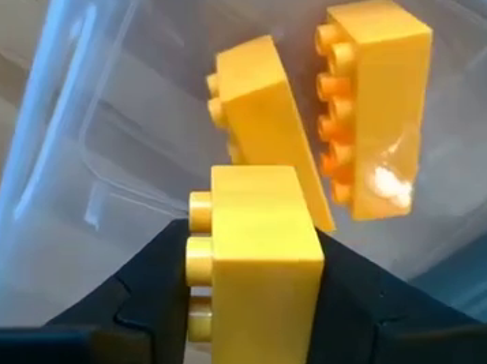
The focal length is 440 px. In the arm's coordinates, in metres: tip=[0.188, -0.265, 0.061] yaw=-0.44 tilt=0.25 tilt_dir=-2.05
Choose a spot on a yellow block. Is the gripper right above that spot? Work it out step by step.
Yellow block: pixel (261, 266)
Where the gripper would land: (239, 236)
Error right in the image ≈ 0.001 m
Error up in the image ≈ 0.016 m (measured in the arm's xy plane; from this camera angle, the point appears below the landing spot)
Image right, in the arm's axes = (cos(yaw), sin(yaw)) = (cos(-0.44), sin(-0.44)) = (0.905, -0.426)
Image up, in the arm's axes = (-sin(yaw), cos(yaw)) = (0.426, 0.905)
Move = error right · image right + error up · image up = 0.001 · (0.905, -0.426) + 0.016 · (0.426, 0.905) = (0.008, 0.014) m
Goal = tip + move = (0.188, -0.265) + (0.008, 0.014) = (0.196, -0.251) m
Length of the move = √(0.008² + 0.014²) = 0.016 m
Lined up (within 0.02 m)? 0.016 < 0.02, so yes
